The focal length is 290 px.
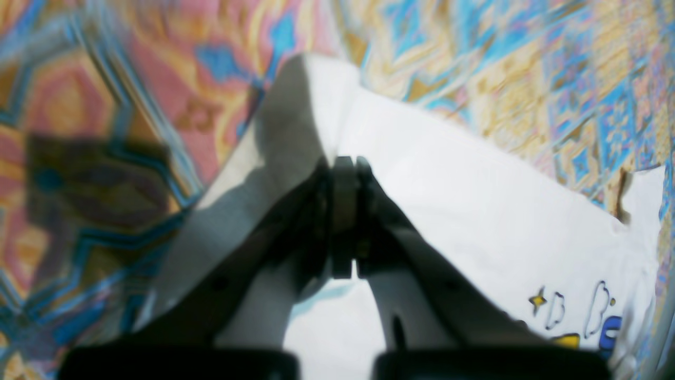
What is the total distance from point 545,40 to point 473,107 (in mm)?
105

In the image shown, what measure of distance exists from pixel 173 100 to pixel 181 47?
0.022 m

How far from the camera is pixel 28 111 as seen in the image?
0.099 metres

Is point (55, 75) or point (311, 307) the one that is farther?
point (311, 307)

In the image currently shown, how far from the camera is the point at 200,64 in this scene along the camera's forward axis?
0.399 feet

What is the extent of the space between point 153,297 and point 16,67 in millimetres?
98

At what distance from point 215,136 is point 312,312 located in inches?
4.19

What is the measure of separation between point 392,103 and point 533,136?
155mm

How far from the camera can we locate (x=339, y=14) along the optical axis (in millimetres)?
148

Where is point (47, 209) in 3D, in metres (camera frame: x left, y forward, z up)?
(0.110, 0.105, -0.006)

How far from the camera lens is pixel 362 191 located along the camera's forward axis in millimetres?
100

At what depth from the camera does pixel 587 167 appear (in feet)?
0.974

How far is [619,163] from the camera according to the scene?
33.7cm

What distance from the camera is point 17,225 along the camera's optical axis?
102mm

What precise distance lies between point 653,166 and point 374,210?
0.529m

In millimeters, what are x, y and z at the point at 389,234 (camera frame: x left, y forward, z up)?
(-13, 79, -11)

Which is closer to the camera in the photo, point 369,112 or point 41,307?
point 41,307

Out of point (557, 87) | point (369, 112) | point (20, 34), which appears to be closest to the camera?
point (20, 34)

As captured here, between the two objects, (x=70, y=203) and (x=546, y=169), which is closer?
(x=70, y=203)

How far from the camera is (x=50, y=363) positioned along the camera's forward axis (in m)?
0.110

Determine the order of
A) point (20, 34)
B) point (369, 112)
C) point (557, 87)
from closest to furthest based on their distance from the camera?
point (20, 34) → point (369, 112) → point (557, 87)

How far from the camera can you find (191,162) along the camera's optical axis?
0.125 metres

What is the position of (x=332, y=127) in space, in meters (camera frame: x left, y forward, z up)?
(0.005, 0.146, 0.033)
